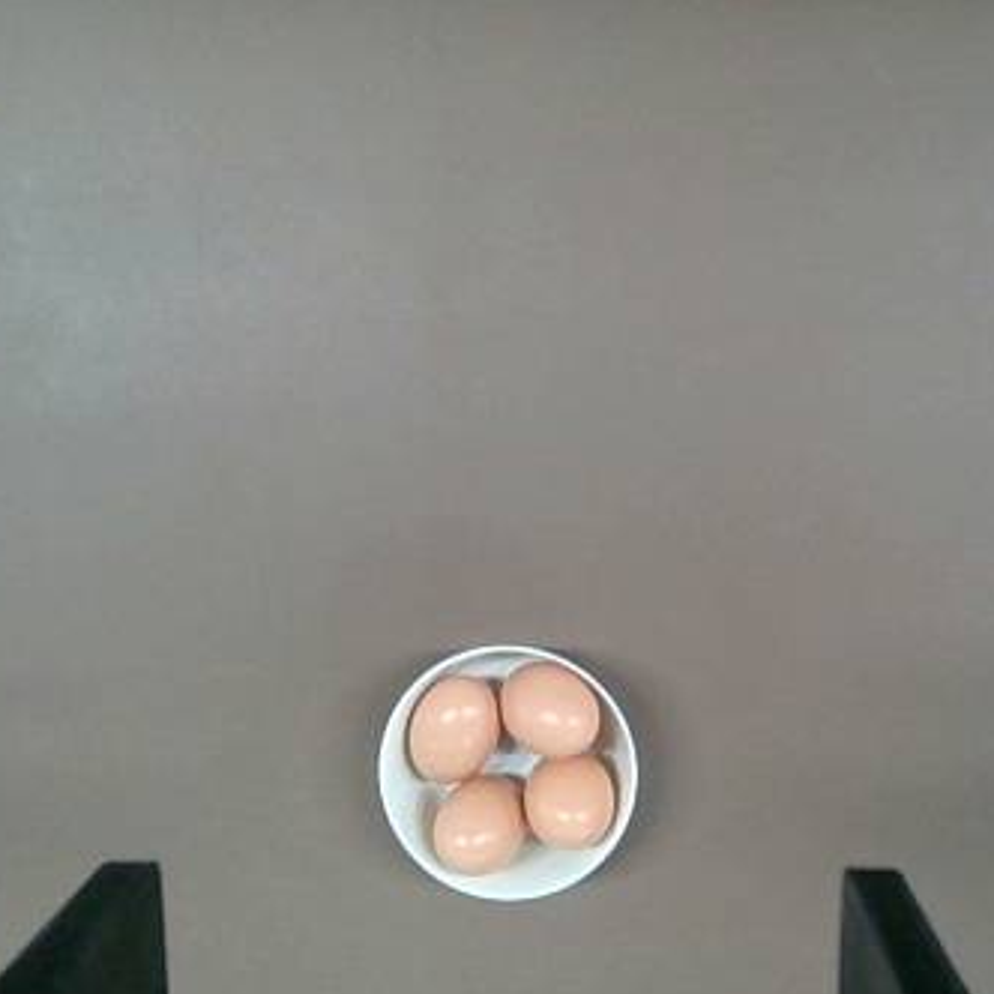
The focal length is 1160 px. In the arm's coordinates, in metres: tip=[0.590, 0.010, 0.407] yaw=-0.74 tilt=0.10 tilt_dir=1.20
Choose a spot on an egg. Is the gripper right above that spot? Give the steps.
Egg: pixel (456, 720)
Spot straight below the gripper: (590, 575)
Offset right in the picture ≈ -0.060 m
Offset up in the picture ≈ -0.060 m
Picture right, in the arm's axes = (cos(yaw), sin(yaw)) = (cos(-0.74), sin(-0.74)) = (0.738, -0.674)
Picture up, in the arm's axes = (-sin(yaw), cos(yaw)) = (0.674, 0.738)
Move = offset right × picture right + offset up × picture up = -0.060 × (0.738, -0.674) + (-0.060) × (0.674, 0.738) = (-0.085, -0.004) m
Target = tip + move = (0.590, 0.010) + (-0.085, -0.004) = (0.505, 0.006) m
Length of the move = √((-0.085)² + (-0.004)²) = 0.085 m
Lined up (within 0.02 m)? 0.085 ≥ 0.02, so no
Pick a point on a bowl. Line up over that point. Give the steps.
Bowl: pixel (411, 797)
Spot straight below the gripper: (590, 575)
Offset right in the picture ≈ -0.085 m
Offset up in the picture ≈ -0.102 m
Picture right, in the arm's axes = (cos(yaw), sin(yaw)) = (cos(-0.74), sin(-0.74)) = (0.738, -0.674)
Picture up, in the arm's axes = (-sin(yaw), cos(yaw)) = (0.674, 0.738)
Move = offset right × picture right + offset up × picture up = -0.085 × (0.738, -0.674) + (-0.102) × (0.674, 0.738) = (-0.131, -0.018) m
Target = tip + move = (0.590, 0.010) + (-0.131, -0.018) = (0.459, -0.008) m
Length of the move = √((-0.131)² + (-0.018)²) = 0.132 m
Lined up already (within 0.02 m)? 0.132 ≥ 0.02, so no
